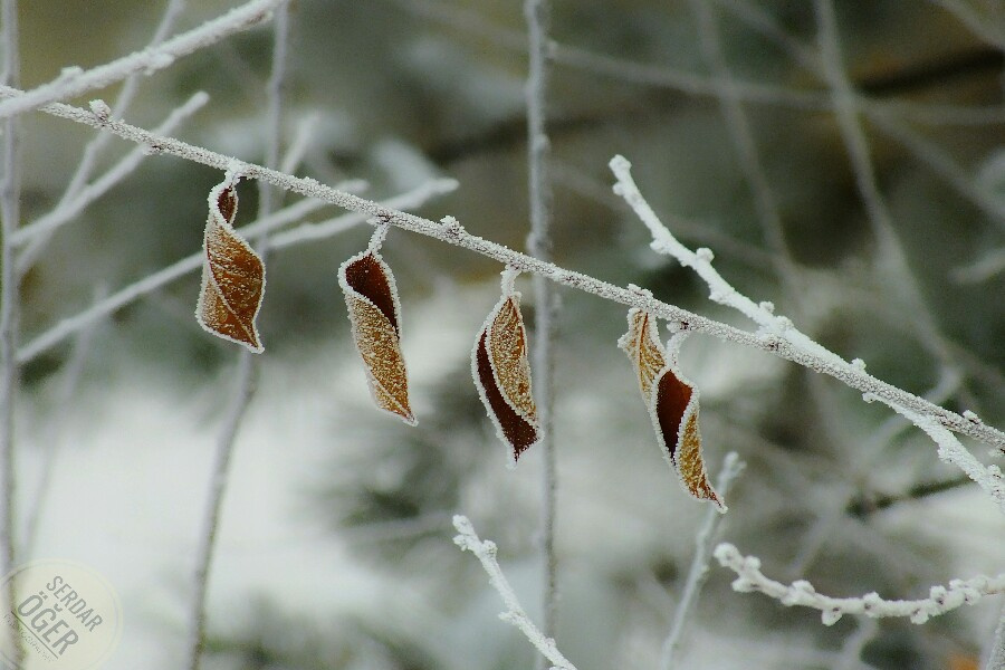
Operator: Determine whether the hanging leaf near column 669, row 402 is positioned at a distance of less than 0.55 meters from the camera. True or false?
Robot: true
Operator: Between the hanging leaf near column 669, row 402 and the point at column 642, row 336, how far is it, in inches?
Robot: ~0.9 inches
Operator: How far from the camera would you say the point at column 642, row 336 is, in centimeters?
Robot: ~32.0 centimeters
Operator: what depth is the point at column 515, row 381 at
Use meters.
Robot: ~0.303 meters
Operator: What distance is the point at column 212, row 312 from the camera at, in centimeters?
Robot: ~29.8 centimeters
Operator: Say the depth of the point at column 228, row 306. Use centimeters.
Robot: ~29.7 centimeters
